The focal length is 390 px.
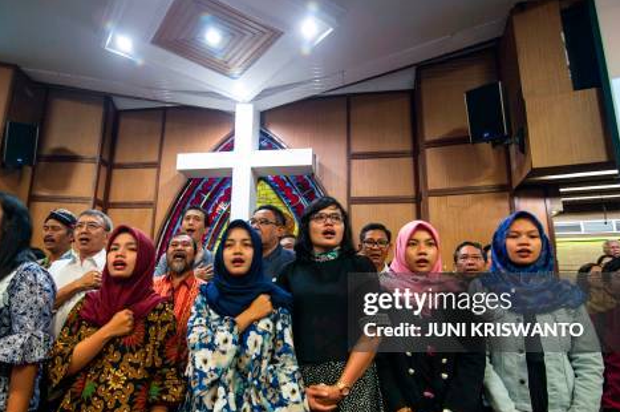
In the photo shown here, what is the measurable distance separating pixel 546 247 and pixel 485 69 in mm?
3093

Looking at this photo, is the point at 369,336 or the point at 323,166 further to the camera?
the point at 323,166

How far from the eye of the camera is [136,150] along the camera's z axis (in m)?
4.85

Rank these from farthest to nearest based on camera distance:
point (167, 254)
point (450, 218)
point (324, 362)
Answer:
1. point (450, 218)
2. point (167, 254)
3. point (324, 362)

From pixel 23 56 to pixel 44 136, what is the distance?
93 centimetres

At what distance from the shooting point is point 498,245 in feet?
5.31

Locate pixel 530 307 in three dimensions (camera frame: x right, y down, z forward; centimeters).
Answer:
(78, 37, 147)

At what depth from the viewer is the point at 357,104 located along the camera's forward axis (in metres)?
4.71

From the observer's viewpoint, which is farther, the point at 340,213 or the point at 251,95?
the point at 251,95

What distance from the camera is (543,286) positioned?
1.49 meters

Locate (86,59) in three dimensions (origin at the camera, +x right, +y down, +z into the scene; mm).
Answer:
(-2367, -1554, 4030)

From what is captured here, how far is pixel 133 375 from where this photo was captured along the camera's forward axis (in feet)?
3.85

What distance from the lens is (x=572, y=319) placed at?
146 centimetres

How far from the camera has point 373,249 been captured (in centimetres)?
226

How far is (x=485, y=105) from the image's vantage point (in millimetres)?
3707

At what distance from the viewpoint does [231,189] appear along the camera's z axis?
447 cm

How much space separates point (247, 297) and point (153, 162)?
397 centimetres

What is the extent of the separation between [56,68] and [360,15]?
335 cm

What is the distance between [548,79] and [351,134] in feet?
6.23

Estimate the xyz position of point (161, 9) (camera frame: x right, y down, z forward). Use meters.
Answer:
(-1.25, -1.63, 3.25)

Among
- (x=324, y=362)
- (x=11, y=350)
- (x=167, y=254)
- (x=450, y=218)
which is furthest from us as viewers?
(x=450, y=218)

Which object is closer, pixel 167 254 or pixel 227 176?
pixel 167 254

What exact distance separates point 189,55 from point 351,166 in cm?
206
